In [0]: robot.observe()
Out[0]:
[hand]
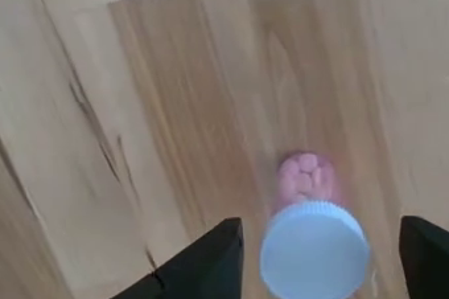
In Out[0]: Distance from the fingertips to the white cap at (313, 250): 1cm.
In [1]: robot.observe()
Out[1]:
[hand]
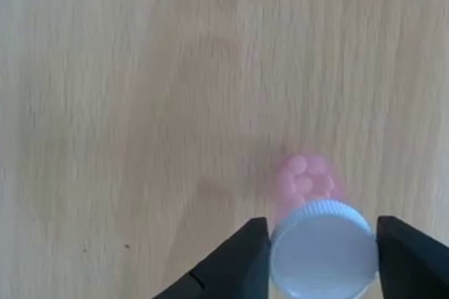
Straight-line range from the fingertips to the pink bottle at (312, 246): 1cm.
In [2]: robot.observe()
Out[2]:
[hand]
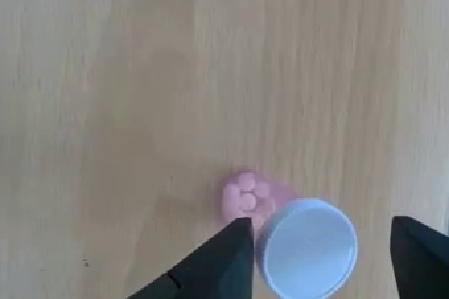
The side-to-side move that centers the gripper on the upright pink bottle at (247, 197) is 3cm to the left.
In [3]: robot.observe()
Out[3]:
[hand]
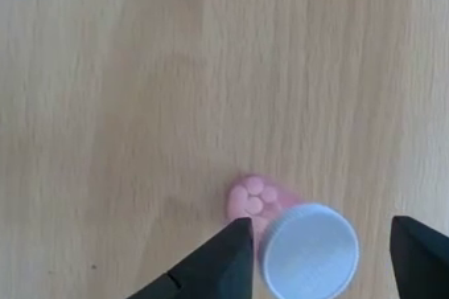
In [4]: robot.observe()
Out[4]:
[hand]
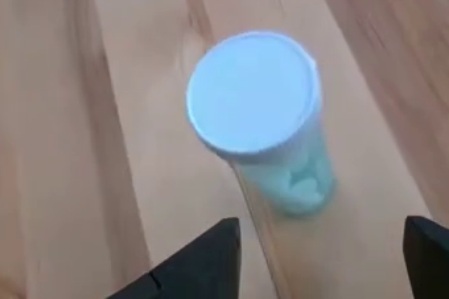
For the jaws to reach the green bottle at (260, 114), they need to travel 2cm to the left, 3cm up and 1cm back.
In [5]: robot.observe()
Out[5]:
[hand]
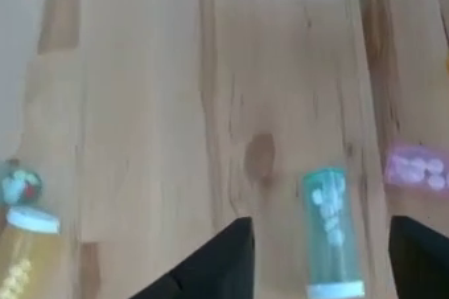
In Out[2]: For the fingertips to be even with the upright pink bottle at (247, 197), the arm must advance 5cm.
